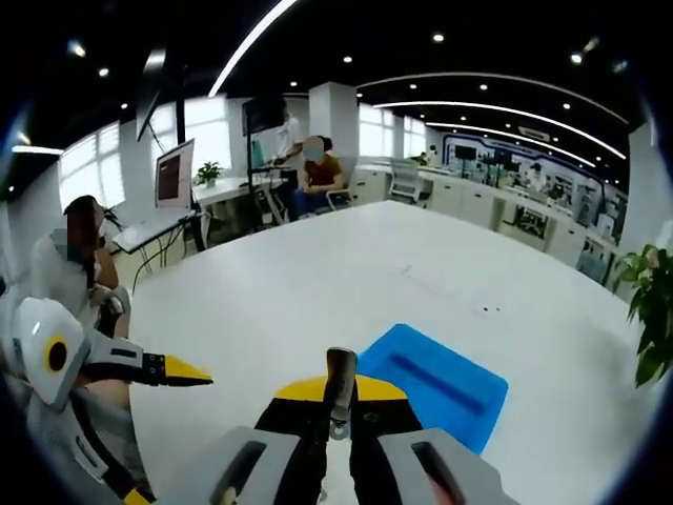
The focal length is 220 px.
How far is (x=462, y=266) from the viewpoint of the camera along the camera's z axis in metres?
0.504

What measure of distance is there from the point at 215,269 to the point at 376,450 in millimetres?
558

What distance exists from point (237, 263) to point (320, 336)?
0.326 metres

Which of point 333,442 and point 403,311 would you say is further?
point 403,311

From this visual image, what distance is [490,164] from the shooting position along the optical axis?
3709 mm

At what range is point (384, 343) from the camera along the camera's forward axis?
0.846 feet

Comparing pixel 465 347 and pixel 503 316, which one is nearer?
pixel 465 347

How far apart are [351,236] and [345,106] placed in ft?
13.082

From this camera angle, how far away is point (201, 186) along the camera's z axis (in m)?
2.483

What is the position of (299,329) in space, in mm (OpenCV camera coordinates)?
(-63, 99, 338)

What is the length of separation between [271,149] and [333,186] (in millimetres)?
1105

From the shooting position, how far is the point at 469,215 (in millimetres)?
2088

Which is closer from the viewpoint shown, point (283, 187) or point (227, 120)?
point (283, 187)

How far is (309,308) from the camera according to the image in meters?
0.383

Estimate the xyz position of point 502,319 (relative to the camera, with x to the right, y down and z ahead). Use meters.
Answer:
(0.310, 0.099, 0.332)

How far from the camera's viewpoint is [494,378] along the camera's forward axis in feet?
0.602

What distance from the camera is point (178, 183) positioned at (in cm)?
56.4
